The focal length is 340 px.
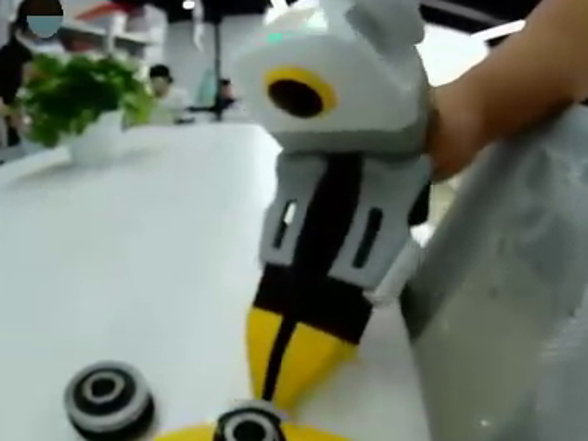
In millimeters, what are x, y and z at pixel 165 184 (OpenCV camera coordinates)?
(-212, -65, 530)

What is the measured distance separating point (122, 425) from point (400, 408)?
0.137 m

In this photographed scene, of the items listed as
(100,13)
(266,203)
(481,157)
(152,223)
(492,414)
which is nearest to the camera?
(492,414)

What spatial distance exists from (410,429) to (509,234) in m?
0.149

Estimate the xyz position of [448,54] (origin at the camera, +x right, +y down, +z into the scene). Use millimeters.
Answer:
(2519, -2690, 4504)

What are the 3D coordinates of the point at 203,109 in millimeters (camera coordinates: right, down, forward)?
(-539, -703, 1965)

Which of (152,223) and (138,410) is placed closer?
(138,410)

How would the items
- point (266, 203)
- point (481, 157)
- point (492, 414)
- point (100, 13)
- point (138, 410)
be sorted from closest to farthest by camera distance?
point (138, 410) → point (492, 414) → point (481, 157) → point (266, 203) → point (100, 13)

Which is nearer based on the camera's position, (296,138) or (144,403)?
(144,403)

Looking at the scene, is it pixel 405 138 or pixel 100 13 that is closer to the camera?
pixel 405 138

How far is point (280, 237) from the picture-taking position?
16.7 centimetres

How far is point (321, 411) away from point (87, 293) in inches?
7.68

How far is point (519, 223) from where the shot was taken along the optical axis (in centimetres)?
20.0

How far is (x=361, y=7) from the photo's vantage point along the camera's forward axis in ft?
0.354

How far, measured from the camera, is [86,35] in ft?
8.182

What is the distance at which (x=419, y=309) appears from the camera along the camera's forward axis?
255 mm

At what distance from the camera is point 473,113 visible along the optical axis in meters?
0.189

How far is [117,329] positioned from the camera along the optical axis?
0.187 metres

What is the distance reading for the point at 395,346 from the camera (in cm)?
19.8

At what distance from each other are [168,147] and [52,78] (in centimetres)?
40.2

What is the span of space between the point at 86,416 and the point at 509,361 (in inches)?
8.74

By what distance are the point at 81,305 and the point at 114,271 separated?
54mm

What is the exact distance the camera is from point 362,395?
0.158 metres
